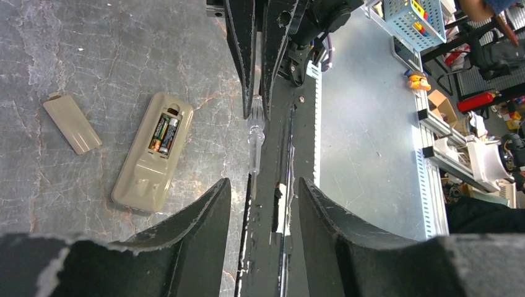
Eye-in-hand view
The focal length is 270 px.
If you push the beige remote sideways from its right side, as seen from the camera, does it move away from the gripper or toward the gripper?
away from the gripper
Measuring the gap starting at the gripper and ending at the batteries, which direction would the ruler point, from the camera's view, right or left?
left
